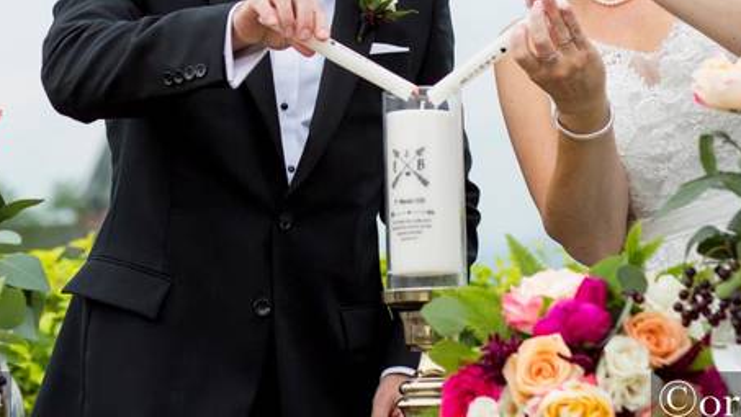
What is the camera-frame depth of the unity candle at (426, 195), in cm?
705.9
